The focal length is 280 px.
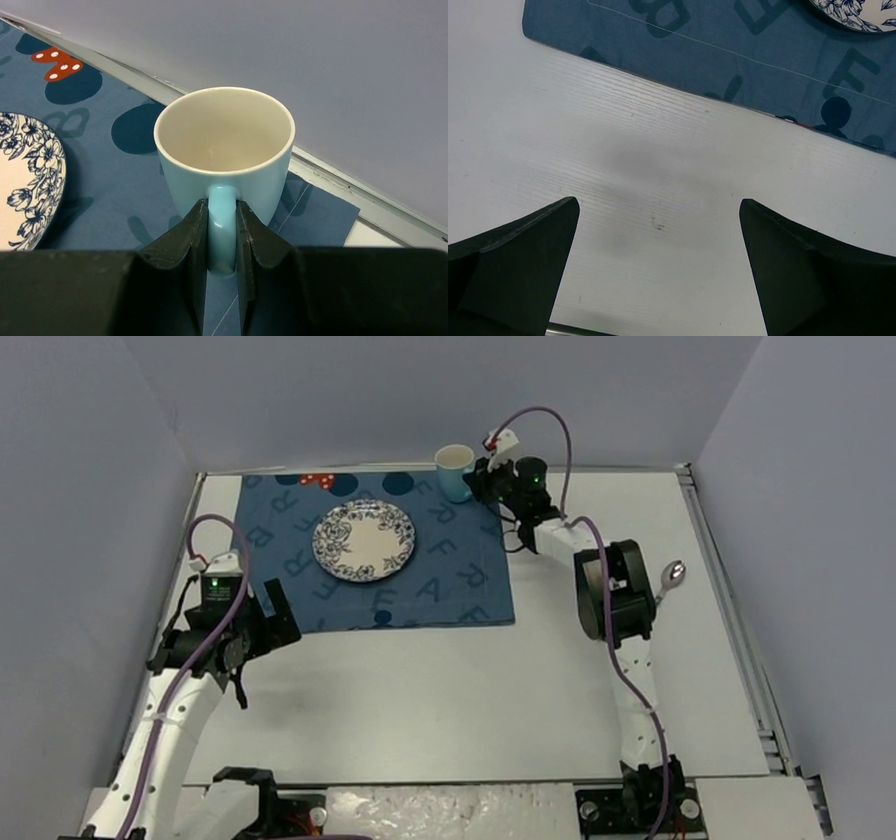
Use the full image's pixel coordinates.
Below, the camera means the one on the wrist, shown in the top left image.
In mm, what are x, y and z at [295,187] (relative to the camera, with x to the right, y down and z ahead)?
(68, 19, 254)

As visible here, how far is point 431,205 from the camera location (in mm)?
222

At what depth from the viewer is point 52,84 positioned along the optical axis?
0.35 metres

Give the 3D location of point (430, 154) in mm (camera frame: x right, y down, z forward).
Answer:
(149, -9, 194)

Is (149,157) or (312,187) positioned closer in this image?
(312,187)

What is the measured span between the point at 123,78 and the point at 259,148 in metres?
0.24

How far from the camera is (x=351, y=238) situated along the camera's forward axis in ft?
0.75

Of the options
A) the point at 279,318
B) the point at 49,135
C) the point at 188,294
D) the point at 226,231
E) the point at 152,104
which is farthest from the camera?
the point at 152,104

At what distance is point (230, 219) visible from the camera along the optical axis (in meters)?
0.12

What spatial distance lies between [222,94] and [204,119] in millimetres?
20

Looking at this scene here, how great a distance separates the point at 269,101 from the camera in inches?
6.78

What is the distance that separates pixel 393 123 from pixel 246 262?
0.18 m

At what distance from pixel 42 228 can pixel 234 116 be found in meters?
0.18

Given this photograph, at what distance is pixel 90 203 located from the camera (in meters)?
0.25

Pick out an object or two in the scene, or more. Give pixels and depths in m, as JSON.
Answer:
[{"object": "dark blue lettered mat", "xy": [119, 189], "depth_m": 0.257}, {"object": "light blue mug", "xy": [224, 150], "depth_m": 0.203}, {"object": "blue-flowered white plate", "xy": [28, 182], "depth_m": 0.257}, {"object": "grey back wall", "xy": [337, 70], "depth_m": 0.196}]

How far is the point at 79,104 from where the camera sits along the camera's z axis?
12.74 inches

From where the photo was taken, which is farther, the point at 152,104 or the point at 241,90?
the point at 152,104

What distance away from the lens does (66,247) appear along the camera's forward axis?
22.7 cm
